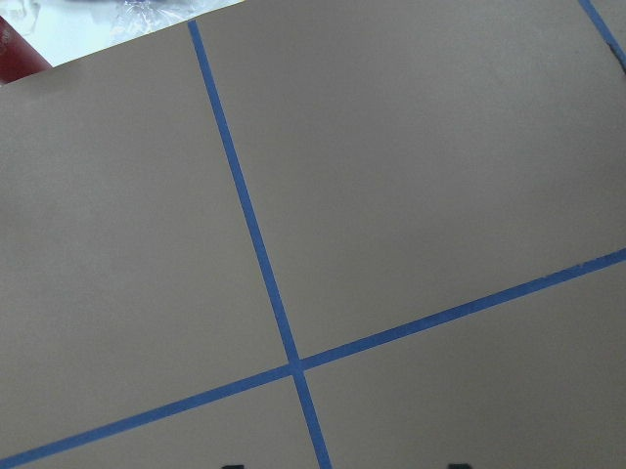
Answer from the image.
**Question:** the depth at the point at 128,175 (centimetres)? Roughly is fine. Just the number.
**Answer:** 47

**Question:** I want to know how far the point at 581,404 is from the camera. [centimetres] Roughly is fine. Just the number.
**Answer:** 37

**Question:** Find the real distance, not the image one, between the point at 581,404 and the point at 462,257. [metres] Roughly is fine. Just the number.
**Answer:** 0.15

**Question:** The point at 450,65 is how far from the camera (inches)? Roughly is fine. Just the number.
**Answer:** 18

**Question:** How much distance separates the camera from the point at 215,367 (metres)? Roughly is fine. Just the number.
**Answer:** 0.41

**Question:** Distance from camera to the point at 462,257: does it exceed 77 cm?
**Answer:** nope

